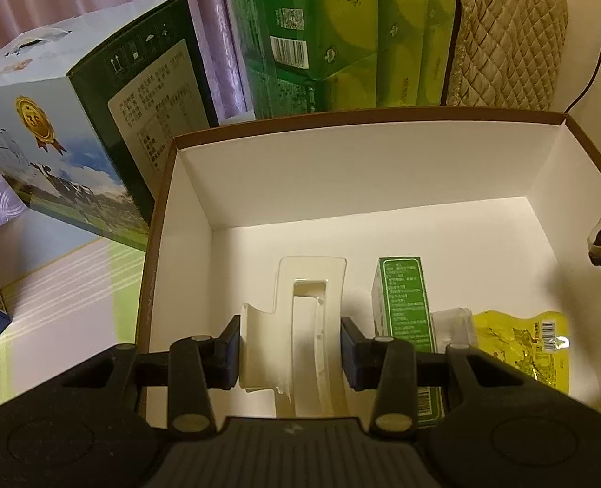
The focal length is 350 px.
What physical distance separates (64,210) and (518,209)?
484 mm

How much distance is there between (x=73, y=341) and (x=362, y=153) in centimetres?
30.5

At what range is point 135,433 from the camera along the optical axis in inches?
2.07

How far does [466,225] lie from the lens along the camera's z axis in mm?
309

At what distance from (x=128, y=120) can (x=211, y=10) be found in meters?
0.997

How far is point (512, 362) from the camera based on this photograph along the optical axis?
0.214m

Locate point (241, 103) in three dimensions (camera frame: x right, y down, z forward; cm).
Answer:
(-21.2, -50.5, 116.3)

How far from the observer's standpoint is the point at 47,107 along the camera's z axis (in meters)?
0.170

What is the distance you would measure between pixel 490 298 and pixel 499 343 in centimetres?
5.1

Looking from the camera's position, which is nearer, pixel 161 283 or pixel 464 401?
pixel 464 401

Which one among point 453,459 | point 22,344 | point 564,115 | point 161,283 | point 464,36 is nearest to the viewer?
point 453,459

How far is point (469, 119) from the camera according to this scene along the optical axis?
0.235 meters

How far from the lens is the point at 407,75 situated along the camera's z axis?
0.314m

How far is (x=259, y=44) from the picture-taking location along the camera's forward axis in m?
0.236

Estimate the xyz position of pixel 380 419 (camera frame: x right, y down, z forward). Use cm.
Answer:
(1.6, 3.6, 6.3)

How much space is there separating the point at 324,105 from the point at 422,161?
9.3cm

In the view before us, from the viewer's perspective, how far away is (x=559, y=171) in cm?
25.6

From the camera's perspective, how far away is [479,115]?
0.233 metres

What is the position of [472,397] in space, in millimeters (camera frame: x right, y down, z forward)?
(38, 34, 65)

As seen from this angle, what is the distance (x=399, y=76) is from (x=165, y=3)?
0.739ft

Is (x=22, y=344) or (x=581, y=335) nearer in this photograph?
(x=581, y=335)

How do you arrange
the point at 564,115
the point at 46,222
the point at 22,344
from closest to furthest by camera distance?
the point at 564,115, the point at 22,344, the point at 46,222

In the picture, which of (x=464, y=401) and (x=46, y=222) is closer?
(x=464, y=401)
